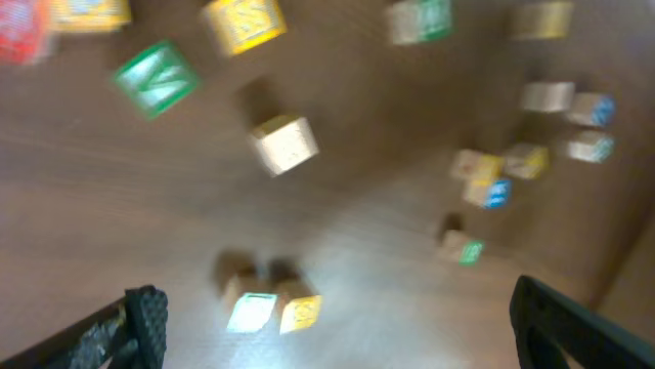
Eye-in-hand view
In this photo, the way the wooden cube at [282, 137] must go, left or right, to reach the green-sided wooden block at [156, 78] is left.
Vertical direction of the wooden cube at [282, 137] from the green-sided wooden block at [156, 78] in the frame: down
